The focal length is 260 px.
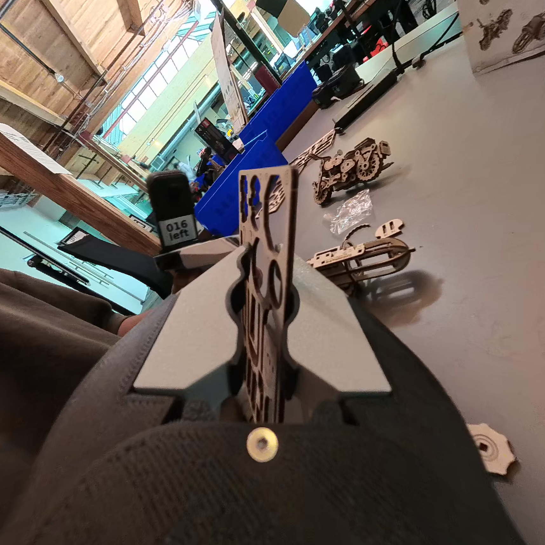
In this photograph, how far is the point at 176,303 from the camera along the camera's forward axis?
89mm

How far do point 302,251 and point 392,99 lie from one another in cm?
34.0

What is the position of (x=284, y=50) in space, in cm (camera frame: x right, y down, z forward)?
(18.9, -389.6, 443.8)

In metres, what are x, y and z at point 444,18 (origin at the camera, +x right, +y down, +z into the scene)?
(0.332, -0.494, 0.502)

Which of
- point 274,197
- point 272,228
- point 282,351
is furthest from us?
point 274,197

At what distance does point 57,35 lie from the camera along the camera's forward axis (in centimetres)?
350.8

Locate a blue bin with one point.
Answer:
[256, 163]

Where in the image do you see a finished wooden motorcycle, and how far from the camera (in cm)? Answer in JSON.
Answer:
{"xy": [348, 167], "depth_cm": 33.8}

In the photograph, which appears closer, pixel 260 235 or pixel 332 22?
pixel 260 235

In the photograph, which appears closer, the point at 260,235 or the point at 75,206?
the point at 260,235

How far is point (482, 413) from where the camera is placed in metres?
0.13

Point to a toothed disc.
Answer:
(490, 458)

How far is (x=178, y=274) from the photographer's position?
0.26m

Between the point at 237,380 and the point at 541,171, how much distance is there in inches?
9.93

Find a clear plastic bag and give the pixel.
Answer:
(352, 210)

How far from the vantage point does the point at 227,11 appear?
4.442ft

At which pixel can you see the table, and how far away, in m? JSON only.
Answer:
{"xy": [467, 198], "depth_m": 0.217}

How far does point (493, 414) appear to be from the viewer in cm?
13.1

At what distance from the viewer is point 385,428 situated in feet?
0.19

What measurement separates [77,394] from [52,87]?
6.21m

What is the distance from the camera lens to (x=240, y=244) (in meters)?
0.17

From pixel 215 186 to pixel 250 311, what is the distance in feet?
2.44
